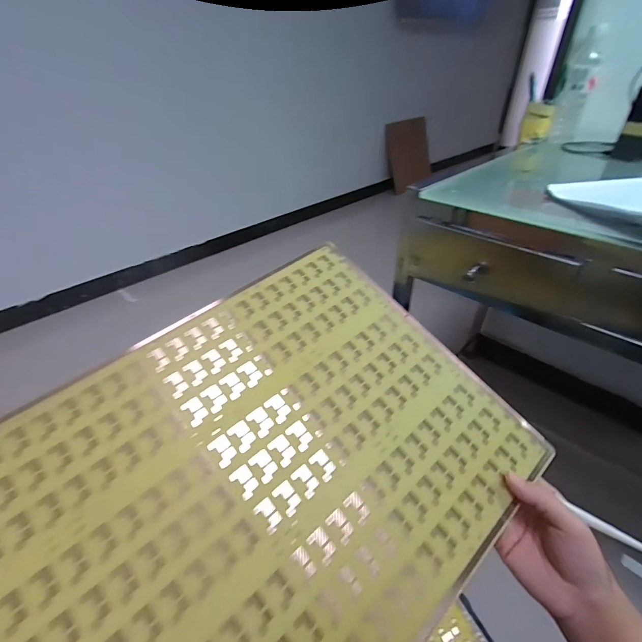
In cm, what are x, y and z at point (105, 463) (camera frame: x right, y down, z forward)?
(-17.0, 11.2, 27.7)

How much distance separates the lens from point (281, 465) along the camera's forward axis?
294 millimetres

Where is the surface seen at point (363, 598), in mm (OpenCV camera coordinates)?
(31, 204, 259)

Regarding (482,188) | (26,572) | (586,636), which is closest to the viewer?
(26,572)

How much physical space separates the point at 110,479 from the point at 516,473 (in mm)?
340

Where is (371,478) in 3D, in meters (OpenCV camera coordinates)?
(0.043, 0.134, 0.298)

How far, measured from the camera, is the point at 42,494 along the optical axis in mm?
260

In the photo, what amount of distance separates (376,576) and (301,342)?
20.4 centimetres

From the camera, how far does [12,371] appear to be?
4.694 feet

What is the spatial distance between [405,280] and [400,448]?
0.407 metres

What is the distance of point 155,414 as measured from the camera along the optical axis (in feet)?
0.991

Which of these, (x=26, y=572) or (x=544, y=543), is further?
(x=544, y=543)

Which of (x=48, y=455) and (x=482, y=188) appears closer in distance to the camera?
(x=48, y=455)

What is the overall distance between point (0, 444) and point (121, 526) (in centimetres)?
11.8

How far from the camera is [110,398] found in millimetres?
305

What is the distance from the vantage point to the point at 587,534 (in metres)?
0.273

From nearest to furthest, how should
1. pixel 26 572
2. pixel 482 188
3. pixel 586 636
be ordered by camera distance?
pixel 26 572 → pixel 586 636 → pixel 482 188

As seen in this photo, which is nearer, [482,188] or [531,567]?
[531,567]

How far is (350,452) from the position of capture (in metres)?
0.306

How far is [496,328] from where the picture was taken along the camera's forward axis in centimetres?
118.7

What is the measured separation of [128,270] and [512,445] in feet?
5.922

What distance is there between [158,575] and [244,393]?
142 millimetres

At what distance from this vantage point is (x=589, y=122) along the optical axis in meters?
0.756
